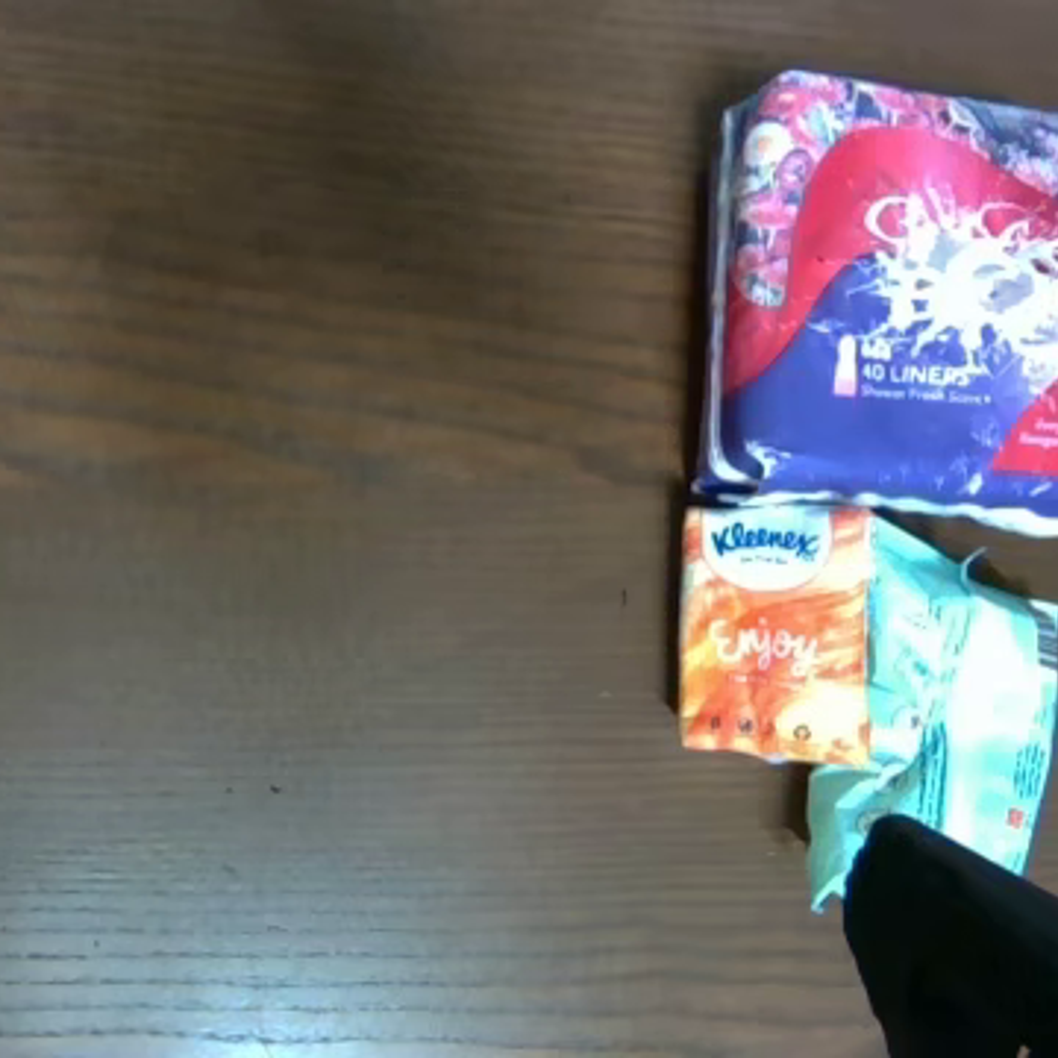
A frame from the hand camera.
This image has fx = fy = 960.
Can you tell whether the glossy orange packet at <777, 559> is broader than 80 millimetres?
No.
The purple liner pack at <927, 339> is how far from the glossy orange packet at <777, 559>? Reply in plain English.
~73 millimetres
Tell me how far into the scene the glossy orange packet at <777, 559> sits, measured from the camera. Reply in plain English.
About 280 millimetres from the camera.
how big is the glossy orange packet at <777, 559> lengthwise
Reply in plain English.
I'd guess 74 millimetres.
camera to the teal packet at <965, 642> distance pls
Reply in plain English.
About 285 millimetres.
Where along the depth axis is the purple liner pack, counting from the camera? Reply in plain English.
The camera is 264 millimetres from the purple liner pack.
